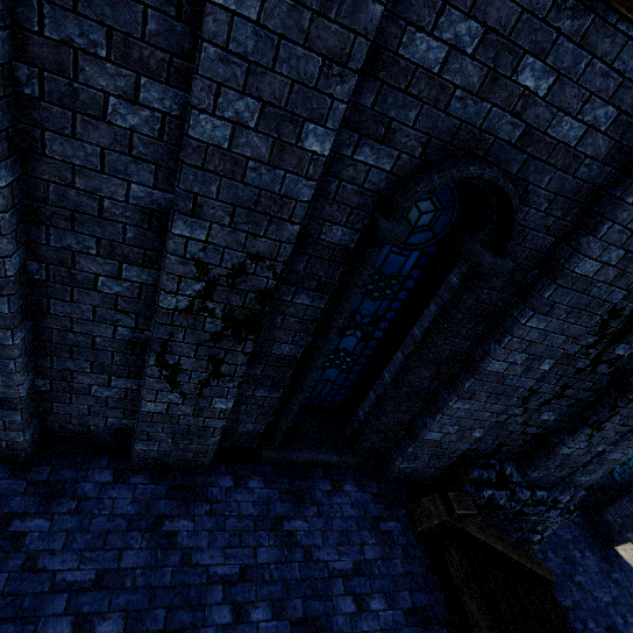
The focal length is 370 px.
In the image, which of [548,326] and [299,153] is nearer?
[299,153]

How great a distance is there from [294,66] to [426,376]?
3.91 metres

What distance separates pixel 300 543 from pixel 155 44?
17.5ft

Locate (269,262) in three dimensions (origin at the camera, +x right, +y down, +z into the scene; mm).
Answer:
(-410, -468, 3243)

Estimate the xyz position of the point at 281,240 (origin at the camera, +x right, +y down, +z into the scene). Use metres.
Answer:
(-0.30, -0.64, 3.13)

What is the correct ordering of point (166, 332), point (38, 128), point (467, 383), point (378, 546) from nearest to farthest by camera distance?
point (38, 128)
point (166, 332)
point (467, 383)
point (378, 546)

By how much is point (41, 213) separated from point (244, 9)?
7.09 feet

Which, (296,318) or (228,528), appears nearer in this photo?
(296,318)

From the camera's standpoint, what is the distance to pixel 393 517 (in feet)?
18.4

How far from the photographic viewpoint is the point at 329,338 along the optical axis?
393cm

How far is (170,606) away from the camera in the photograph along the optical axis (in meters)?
3.81

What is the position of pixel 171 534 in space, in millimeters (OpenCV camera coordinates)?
(-1703, 2566, 4328)

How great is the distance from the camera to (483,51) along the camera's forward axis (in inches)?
109

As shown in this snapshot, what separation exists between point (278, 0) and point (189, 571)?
520cm

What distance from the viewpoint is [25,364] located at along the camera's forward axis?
3616 millimetres

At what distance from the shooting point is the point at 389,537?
533 centimetres

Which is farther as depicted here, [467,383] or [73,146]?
[467,383]

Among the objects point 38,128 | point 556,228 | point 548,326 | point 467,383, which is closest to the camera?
point 38,128

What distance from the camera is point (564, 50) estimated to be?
2.86m

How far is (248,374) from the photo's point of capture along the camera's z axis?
4448 millimetres

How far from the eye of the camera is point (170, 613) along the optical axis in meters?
3.77

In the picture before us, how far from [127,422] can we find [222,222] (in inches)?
123

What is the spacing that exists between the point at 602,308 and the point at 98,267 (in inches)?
211
